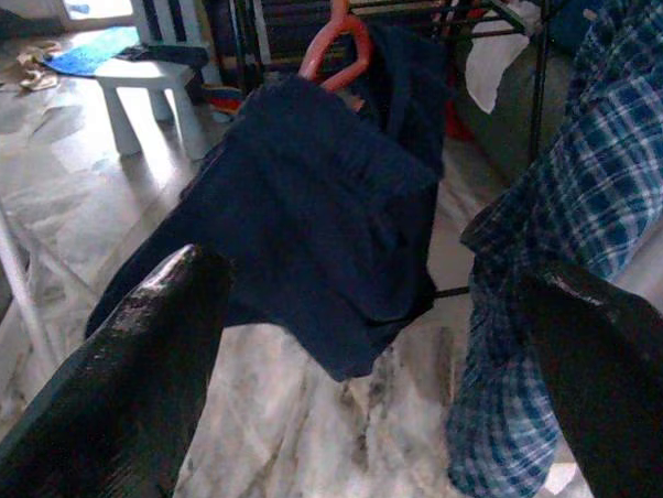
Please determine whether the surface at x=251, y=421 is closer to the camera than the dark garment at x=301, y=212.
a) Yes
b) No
b
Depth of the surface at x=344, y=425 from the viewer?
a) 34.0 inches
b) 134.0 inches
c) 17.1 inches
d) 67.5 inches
a
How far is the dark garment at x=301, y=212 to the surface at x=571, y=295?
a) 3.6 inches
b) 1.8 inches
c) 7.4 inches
c
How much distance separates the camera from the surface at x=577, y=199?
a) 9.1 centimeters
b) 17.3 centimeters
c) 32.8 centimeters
c
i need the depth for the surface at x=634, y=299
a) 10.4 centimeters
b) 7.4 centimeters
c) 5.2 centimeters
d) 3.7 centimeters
b
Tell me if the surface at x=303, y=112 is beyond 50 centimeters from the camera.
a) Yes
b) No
b
